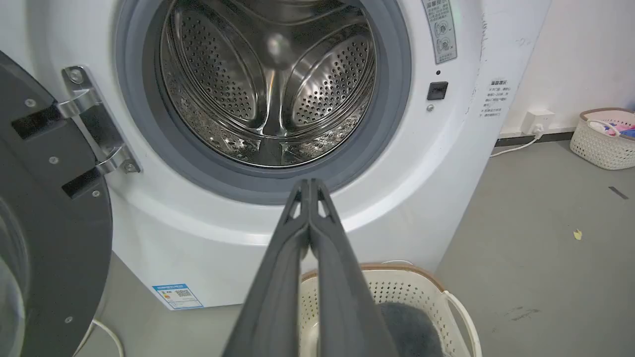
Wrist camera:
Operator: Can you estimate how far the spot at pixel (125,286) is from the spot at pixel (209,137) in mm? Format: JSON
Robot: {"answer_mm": 520}
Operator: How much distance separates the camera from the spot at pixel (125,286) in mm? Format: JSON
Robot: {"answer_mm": 621}
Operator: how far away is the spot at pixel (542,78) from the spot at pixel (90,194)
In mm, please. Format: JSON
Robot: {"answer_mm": 1301}
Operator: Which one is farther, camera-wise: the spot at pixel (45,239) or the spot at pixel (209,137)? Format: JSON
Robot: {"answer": "spot at pixel (209,137)"}
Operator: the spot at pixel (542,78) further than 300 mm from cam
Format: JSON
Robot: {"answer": true}
